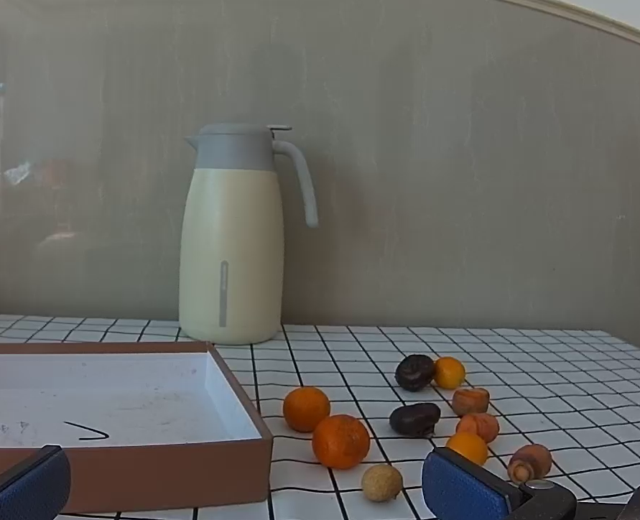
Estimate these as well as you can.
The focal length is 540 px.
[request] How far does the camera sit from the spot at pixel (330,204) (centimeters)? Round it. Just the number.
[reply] 80
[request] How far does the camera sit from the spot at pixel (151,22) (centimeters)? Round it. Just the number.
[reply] 73
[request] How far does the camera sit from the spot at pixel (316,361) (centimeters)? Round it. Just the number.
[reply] 62
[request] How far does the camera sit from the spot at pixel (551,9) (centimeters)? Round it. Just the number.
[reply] 82
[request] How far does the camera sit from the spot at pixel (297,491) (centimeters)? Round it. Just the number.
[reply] 34
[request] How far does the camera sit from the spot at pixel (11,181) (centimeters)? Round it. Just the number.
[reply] 72
